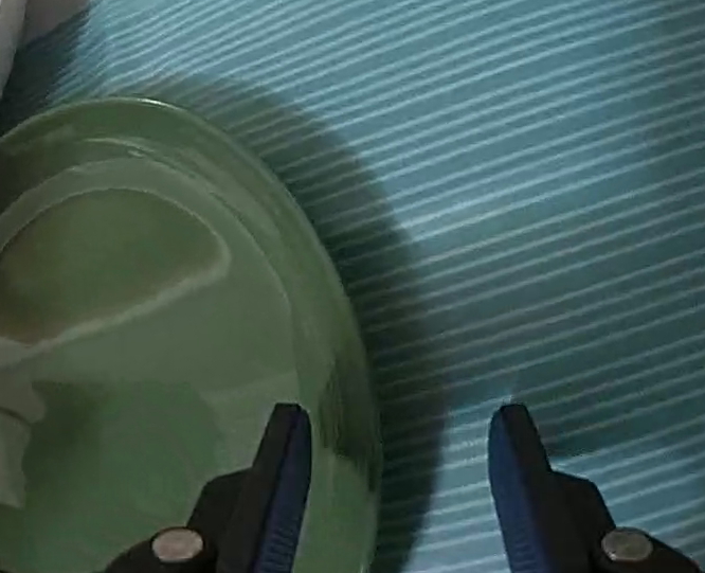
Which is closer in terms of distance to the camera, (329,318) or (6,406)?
(329,318)

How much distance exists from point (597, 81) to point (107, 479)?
15.8 centimetres

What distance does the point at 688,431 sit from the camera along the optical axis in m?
0.118

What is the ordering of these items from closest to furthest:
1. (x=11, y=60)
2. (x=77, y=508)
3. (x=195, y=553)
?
1. (x=195, y=553)
2. (x=77, y=508)
3. (x=11, y=60)

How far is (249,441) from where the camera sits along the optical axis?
0.478 feet

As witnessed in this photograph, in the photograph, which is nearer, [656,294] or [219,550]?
[219,550]

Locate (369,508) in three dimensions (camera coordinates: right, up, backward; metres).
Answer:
(0.003, -0.045, -0.125)

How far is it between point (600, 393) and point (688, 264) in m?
0.033

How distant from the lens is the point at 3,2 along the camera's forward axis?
17.0 cm

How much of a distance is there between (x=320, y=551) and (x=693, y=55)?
138 millimetres

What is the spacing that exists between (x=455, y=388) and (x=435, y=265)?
27 mm

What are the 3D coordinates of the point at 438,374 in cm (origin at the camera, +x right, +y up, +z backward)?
(1.8, -1.9, -13.8)

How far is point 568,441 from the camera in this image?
12.6cm

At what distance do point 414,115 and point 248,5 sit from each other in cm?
6.4

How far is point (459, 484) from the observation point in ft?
0.437

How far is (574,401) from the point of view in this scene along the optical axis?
0.127 meters

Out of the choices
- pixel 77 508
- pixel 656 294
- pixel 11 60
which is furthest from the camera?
pixel 11 60

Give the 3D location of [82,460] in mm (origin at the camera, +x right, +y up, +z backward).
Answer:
(-74, -48, -162)

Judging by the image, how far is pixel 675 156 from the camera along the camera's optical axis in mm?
126

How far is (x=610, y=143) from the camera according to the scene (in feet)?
0.432

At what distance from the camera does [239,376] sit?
149mm

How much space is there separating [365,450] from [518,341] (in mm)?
39

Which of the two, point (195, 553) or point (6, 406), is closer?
point (195, 553)
